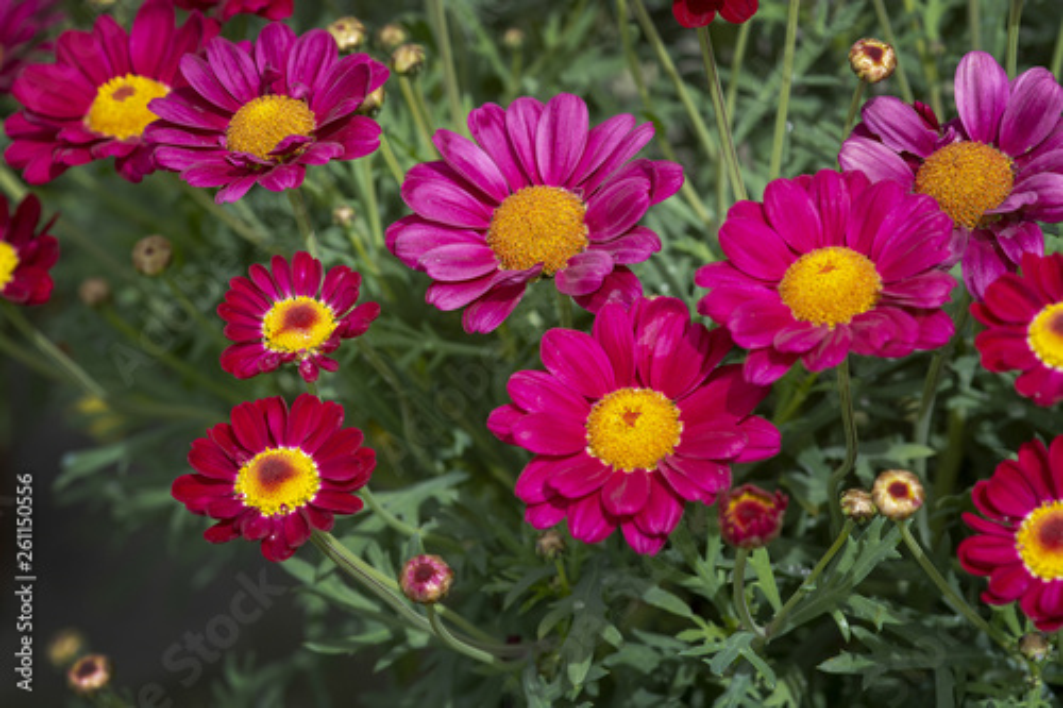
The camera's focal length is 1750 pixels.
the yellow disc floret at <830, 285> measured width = 0.019 m.
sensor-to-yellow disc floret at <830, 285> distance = 0.323 m.
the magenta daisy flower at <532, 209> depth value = 0.355 m.
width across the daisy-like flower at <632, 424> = 0.048 m.
